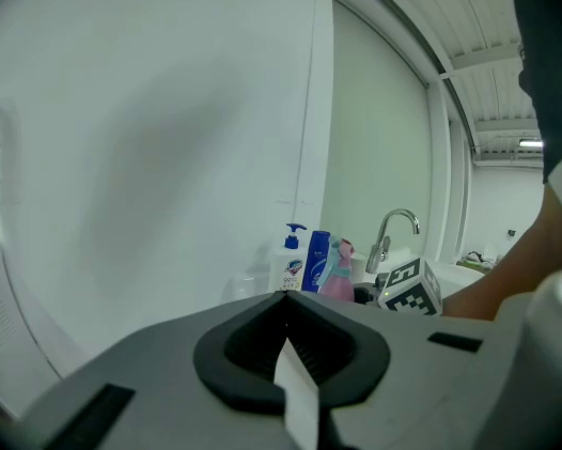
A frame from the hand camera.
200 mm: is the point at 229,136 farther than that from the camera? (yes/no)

Yes.

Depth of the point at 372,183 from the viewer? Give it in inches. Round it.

30 in.

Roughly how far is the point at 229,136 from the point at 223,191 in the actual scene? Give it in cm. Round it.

13 cm.

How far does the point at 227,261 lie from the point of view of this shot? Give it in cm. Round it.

38 cm.

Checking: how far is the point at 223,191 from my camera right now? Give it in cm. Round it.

35 cm.

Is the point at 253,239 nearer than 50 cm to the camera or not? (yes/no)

Yes.

